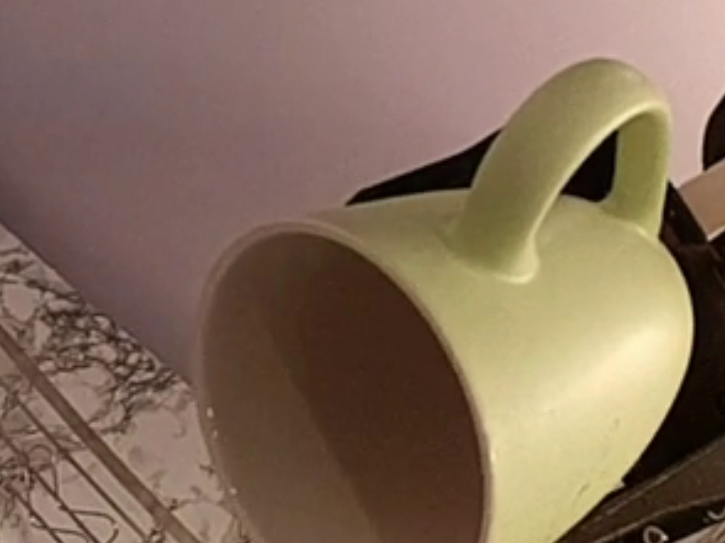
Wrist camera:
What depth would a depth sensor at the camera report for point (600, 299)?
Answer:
Approx. 0.145 m.
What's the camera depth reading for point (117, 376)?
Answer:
Approx. 0.766 m.
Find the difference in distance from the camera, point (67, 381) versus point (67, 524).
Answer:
Approx. 0.121 m.
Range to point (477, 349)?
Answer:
Approx. 0.122 m.
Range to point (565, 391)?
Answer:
Approx. 0.132 m.
